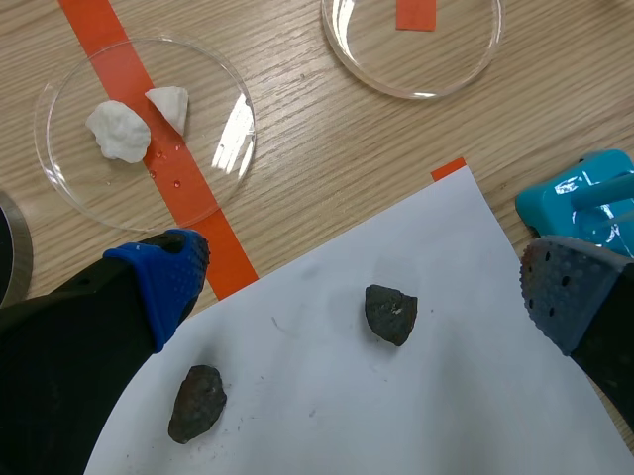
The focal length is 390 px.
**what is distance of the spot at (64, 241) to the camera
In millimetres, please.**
166

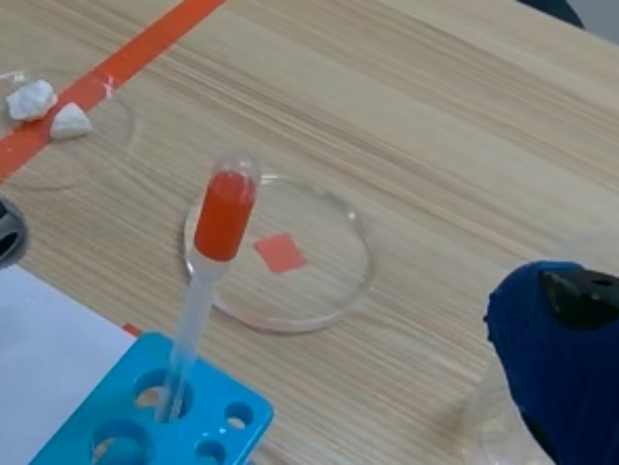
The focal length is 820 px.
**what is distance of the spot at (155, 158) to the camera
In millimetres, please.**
419

